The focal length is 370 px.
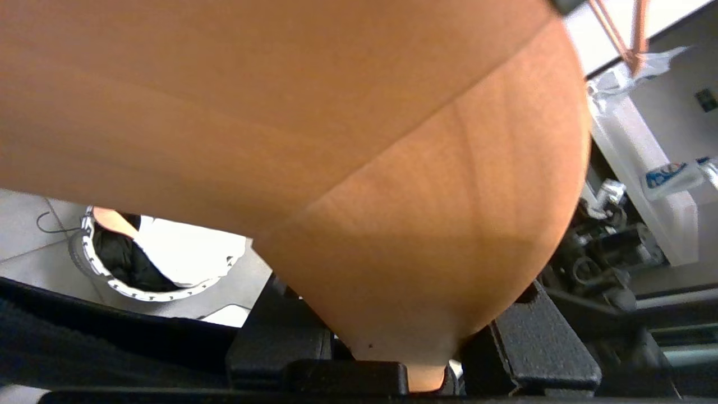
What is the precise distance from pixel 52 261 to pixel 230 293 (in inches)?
19.12

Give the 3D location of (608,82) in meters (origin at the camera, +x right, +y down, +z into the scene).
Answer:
(0.938, -0.463, 1.423)

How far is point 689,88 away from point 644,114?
0.18 meters

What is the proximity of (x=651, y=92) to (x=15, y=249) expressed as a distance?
2470 mm

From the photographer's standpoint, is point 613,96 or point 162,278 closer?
point 162,278

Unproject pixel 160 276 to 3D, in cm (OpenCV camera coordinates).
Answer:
(-50.8, 18.3, 91.2)

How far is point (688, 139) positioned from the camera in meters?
1.70

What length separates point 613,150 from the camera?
1424 millimetres

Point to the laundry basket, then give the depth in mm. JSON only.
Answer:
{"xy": [141, 264], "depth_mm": 881}

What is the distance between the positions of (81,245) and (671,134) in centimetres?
229.4

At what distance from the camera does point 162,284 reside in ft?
3.02

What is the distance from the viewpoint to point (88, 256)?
0.82 metres

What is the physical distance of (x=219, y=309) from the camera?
1.06 m

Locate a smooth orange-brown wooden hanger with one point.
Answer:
[347, 156]

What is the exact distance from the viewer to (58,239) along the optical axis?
3.392ft

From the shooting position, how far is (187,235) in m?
0.95

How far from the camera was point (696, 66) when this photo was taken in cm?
160.6
